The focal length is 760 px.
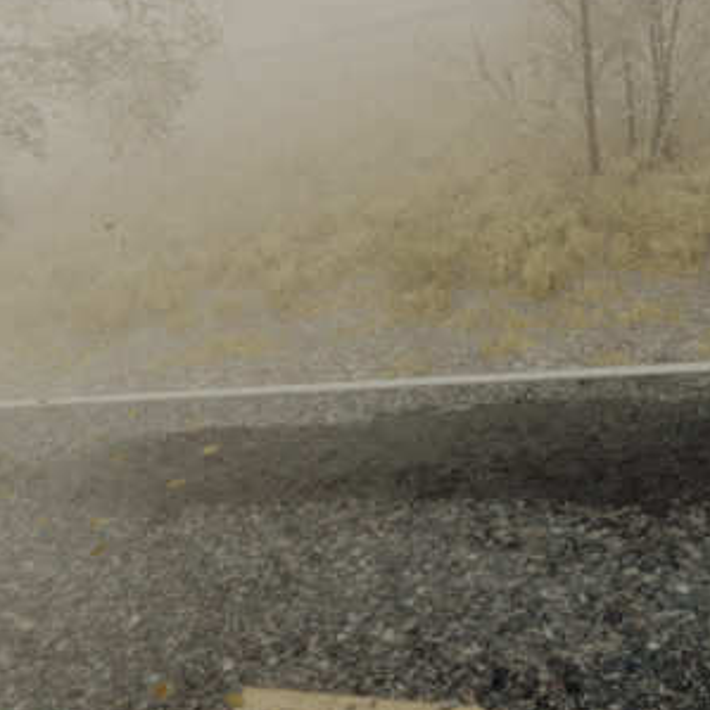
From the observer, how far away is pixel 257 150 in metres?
18.5

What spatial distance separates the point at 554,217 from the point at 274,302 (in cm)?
392

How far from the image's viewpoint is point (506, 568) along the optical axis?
494cm

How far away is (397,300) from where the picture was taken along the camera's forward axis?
30.9 feet

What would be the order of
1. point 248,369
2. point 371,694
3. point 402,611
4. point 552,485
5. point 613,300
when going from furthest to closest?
point 248,369, point 613,300, point 552,485, point 402,611, point 371,694

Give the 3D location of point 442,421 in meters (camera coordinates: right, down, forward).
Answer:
(0.80, 0.59, 6.72)

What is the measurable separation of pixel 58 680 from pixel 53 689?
0.23ft

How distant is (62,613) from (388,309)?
16.7 feet

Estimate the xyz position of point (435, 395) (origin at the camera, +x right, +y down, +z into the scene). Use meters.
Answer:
(0.79, 0.38, 7.18)

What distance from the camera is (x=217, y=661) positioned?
498 cm

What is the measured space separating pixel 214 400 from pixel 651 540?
4.95 meters

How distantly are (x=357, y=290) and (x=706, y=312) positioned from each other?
4522 mm

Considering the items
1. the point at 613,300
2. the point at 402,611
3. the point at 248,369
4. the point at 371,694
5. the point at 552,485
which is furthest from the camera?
the point at 248,369

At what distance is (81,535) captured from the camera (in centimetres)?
663

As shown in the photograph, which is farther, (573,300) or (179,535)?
(573,300)

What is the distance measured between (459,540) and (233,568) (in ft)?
5.54

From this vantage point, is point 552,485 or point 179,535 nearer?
point 552,485

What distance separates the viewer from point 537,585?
4.74 m

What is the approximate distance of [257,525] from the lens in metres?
6.09

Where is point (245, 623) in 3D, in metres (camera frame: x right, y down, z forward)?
(-0.70, 1.79, 5.20)

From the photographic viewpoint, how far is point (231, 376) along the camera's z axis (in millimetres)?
9019

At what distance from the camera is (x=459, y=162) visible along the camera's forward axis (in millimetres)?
12835

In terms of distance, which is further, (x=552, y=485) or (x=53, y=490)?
(x=53, y=490)
